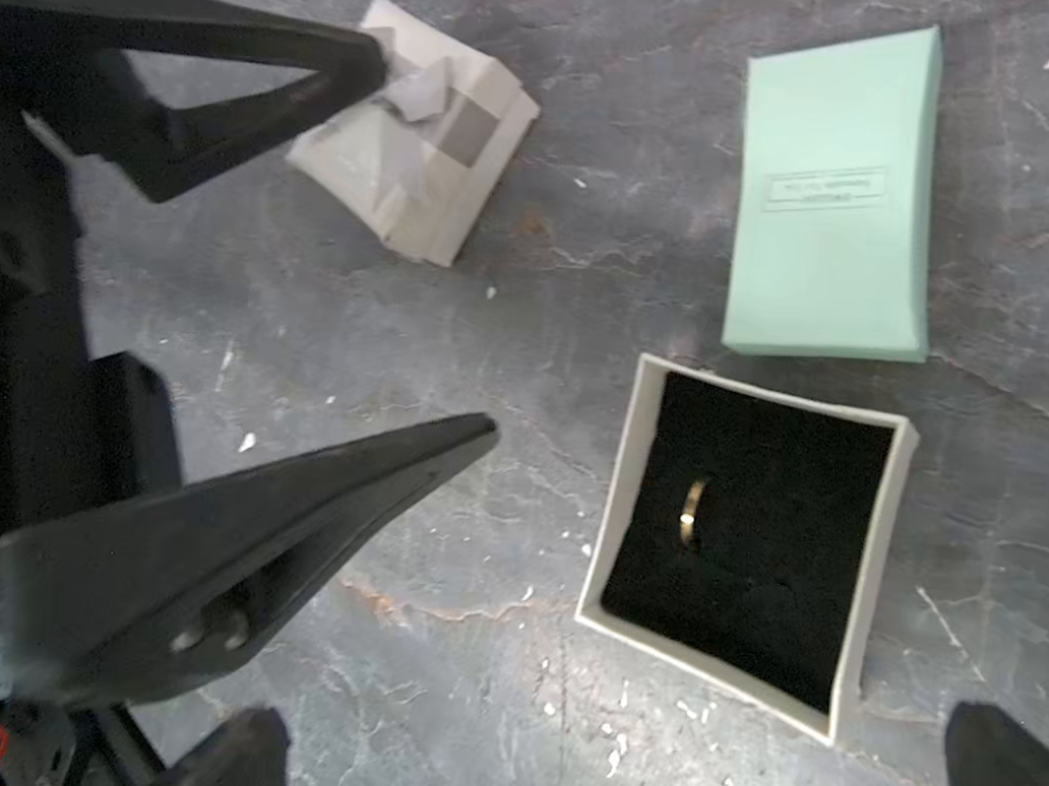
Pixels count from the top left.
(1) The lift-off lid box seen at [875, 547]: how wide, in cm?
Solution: 7.5 centimeters.
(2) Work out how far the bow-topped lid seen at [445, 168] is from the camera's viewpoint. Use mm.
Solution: 250 millimeters.
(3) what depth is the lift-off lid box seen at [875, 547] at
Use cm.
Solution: 16.9 centimeters.
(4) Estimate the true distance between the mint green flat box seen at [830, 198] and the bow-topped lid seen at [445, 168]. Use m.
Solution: 0.141 meters.
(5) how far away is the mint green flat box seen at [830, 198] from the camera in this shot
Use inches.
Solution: 7.1 inches.
